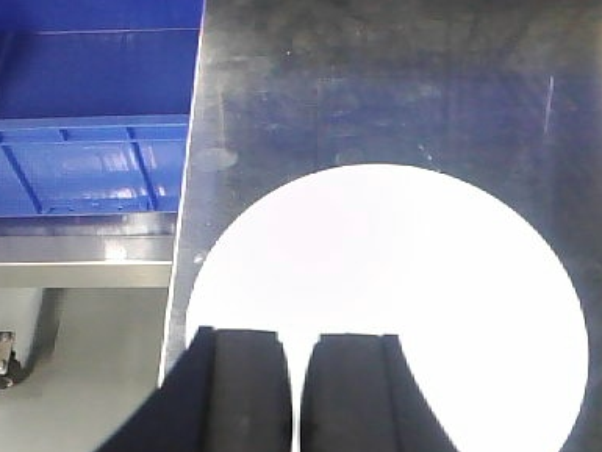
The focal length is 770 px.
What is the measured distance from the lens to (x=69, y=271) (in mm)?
878

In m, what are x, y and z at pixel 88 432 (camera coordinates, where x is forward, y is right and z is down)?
(1.179, -0.322, 0.313)

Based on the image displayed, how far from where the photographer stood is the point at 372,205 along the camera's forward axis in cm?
41.1

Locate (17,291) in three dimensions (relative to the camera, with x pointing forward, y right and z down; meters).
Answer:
(1.318, -0.483, 0.112)

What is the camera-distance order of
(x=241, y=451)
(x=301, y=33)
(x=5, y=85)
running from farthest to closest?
1. (x=5, y=85)
2. (x=301, y=33)
3. (x=241, y=451)

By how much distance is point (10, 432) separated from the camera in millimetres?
1185

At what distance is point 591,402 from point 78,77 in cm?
84.4

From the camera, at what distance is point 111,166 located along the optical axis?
838mm

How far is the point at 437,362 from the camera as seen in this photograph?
1.202ft

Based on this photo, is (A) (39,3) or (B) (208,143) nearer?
(B) (208,143)

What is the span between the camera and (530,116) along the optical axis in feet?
1.46

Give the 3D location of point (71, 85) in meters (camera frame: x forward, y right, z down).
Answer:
(1.023, -0.305, -0.187)

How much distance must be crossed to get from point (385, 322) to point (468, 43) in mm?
198

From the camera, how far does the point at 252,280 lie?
0.40 meters

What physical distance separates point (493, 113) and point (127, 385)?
91.6 cm

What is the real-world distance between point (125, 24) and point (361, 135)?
71.2 cm

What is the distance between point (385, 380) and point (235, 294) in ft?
0.95

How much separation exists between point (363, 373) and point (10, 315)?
129.9 cm

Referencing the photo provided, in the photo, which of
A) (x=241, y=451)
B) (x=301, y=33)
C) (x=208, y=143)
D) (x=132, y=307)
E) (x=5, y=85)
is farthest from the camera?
(x=132, y=307)

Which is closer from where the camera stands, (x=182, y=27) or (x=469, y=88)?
(x=469, y=88)

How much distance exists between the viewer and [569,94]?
1.485 feet

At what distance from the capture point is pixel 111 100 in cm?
100.4

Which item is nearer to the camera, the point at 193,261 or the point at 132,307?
the point at 193,261
